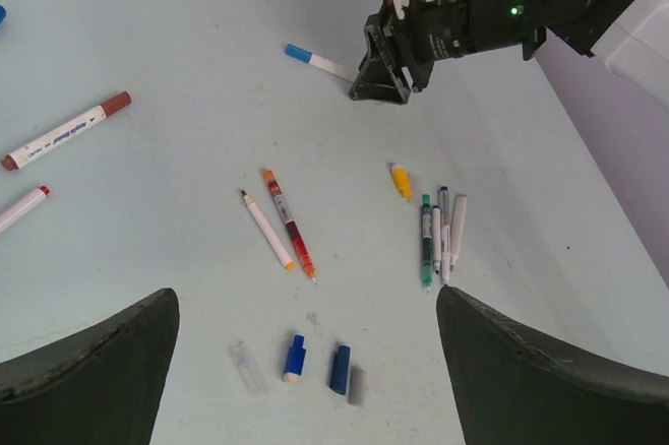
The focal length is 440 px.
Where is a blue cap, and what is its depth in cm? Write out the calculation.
Position in the image: (343, 353)
Endpoints: (337, 392), (342, 345)
Size in the image = √((342 - 337)² + (392 - 345)²) = 47 px
True size ≈ 4.0 cm
Depth = focal length × true size / size in the image = 440 × 4.0 / 47 = 37.4 cm
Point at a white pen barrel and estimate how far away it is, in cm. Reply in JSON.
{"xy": [35, 197], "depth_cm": 33.1}
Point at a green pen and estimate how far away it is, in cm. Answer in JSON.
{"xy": [424, 208], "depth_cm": 50.6}
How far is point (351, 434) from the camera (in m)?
0.369
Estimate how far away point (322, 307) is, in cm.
40.6
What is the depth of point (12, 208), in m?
0.322
